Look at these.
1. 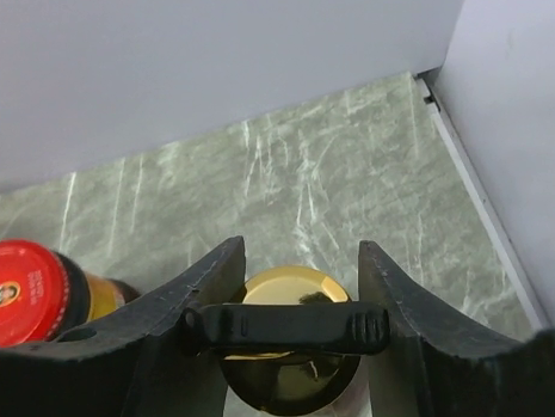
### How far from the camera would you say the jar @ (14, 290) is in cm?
about 26.0cm

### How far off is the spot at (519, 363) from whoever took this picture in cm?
about 3.1cm

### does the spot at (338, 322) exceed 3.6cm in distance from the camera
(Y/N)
Y

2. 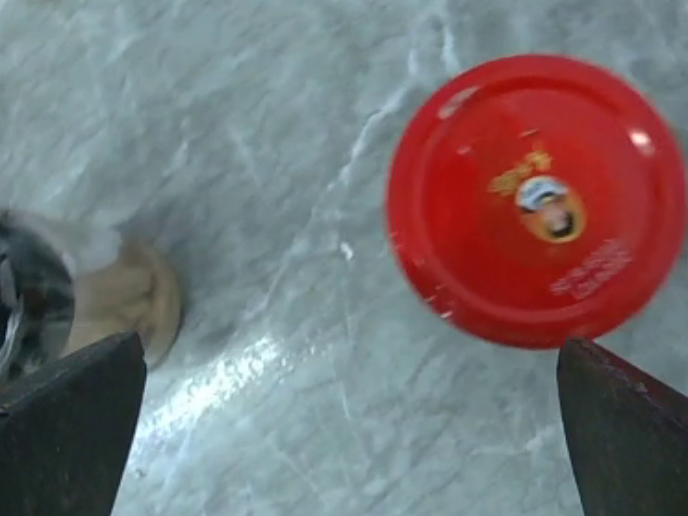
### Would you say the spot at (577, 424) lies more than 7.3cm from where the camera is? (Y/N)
Y

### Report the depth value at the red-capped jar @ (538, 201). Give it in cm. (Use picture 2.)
about 15.7cm

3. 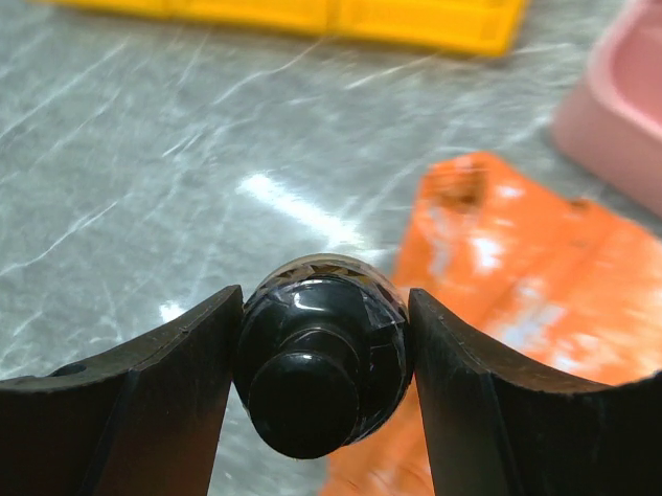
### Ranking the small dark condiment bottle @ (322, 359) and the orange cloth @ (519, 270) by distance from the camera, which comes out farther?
the orange cloth

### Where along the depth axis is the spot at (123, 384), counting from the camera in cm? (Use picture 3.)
about 7.0cm

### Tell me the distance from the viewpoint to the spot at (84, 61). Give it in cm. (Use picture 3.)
about 33.3cm

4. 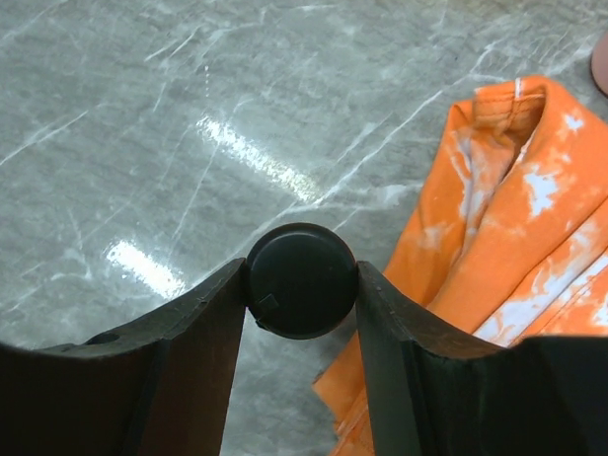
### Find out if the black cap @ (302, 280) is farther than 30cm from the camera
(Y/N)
N

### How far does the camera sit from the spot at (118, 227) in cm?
about 24.2cm

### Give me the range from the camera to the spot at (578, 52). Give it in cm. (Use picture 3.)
about 30.0cm

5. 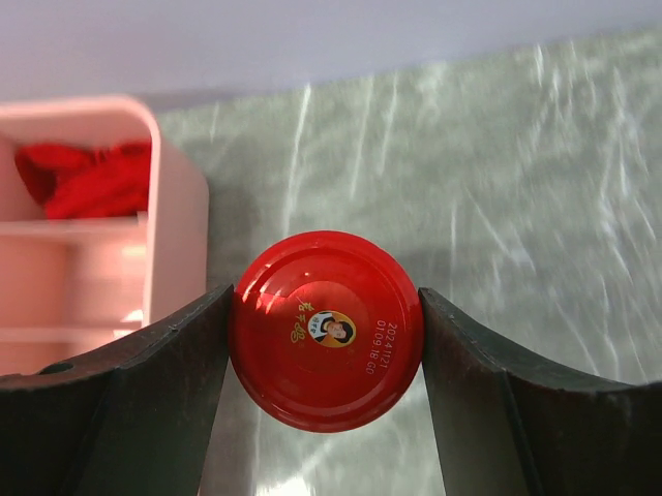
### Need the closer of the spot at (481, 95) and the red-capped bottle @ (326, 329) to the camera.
the red-capped bottle @ (326, 329)

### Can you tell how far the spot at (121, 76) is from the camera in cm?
about 27.0cm

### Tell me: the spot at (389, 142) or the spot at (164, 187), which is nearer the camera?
the spot at (164, 187)

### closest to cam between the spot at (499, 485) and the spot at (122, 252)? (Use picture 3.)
the spot at (499, 485)

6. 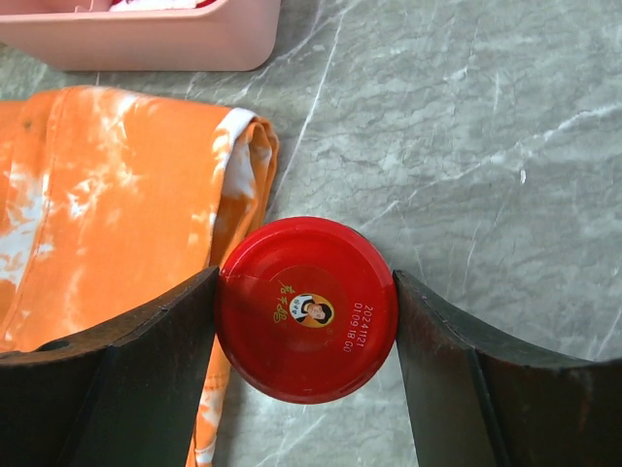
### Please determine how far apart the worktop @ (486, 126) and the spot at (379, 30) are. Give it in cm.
about 10.7cm

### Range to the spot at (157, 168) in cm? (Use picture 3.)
about 31.6cm

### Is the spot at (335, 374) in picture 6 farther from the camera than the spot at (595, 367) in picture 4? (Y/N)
Y

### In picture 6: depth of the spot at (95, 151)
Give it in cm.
about 28.2cm

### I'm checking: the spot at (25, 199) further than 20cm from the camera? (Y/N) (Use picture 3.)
Y

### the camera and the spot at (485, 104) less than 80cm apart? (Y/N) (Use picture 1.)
Y

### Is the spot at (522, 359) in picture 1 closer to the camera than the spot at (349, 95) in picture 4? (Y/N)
Y

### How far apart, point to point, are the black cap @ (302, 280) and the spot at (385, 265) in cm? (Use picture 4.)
about 12.0cm

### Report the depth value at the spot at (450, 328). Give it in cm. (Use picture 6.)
about 8.7cm

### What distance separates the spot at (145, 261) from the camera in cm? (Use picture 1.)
about 40.2cm

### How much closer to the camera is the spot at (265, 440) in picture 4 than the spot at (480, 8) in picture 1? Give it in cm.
10.5cm

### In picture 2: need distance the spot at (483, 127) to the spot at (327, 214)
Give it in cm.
about 15.1cm

